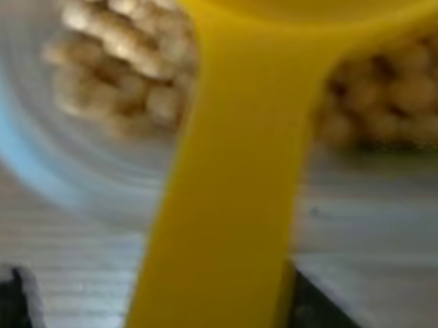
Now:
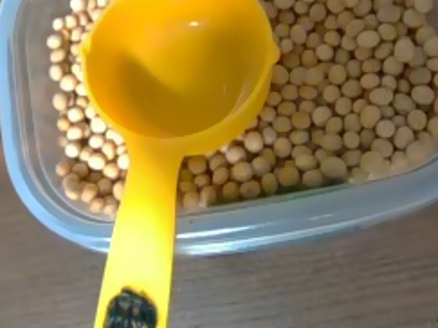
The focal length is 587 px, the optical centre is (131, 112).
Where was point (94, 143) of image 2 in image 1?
[118, 5]
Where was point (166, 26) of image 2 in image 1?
out of view
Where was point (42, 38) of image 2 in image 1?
out of view
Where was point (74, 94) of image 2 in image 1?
out of view
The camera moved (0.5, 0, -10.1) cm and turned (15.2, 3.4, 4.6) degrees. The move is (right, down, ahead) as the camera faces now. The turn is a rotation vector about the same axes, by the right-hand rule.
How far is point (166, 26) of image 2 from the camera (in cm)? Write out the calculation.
Match in image 1: out of view, so can't triangulate
Depth ≈ 21.4 cm
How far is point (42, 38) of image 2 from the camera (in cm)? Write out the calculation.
Match in image 1: out of view, so can't triangulate
Depth ≈ 21.9 cm
